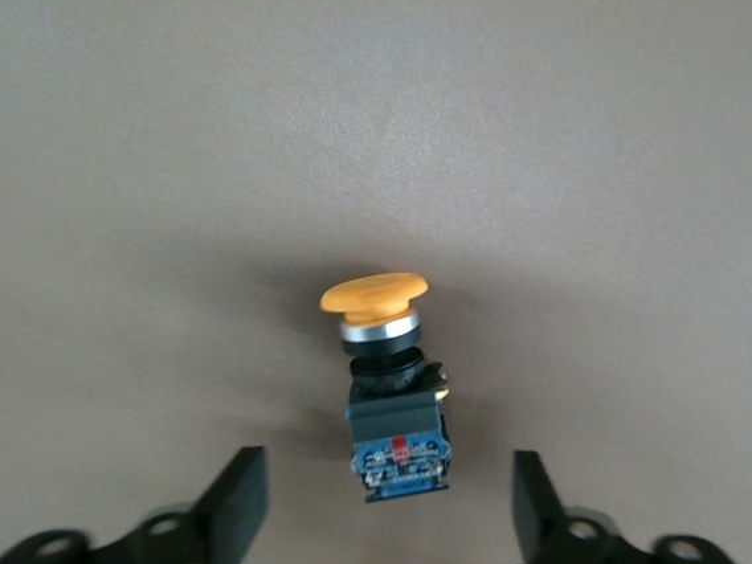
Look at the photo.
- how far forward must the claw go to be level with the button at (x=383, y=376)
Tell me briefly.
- Roughly 18 mm ahead of the tips.
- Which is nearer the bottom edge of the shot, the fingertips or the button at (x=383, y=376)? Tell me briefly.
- The fingertips are nearer the bottom of the shot than the button at (x=383, y=376).
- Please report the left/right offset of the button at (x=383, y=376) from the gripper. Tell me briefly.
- About 4 mm to the left, I think.
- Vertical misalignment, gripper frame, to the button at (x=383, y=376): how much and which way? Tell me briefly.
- Roughly 26 mm up.
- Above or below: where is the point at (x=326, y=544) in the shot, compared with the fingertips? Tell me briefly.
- The point at (x=326, y=544) appears below the fingertips in the shot.
